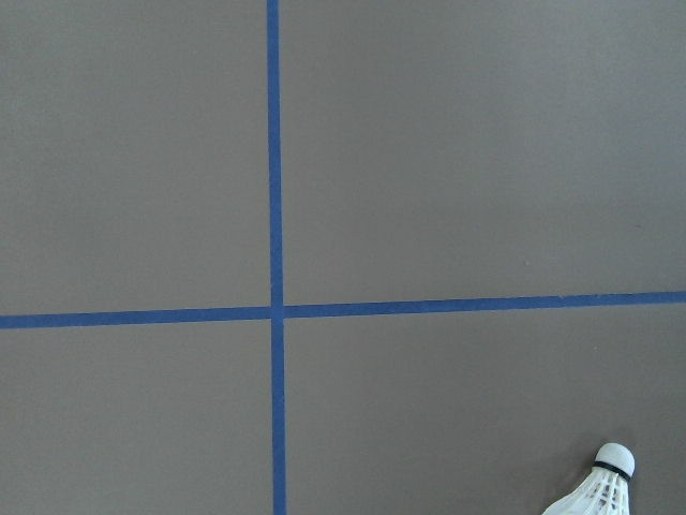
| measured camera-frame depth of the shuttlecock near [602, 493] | 370 millimetres |
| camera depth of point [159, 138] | 412 millimetres |
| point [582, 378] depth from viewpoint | 417 millimetres |
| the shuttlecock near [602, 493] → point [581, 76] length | 342 millimetres |
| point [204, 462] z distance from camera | 390 millimetres |
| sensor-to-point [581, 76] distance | 443 millimetres |
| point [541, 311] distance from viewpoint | 420 millimetres |
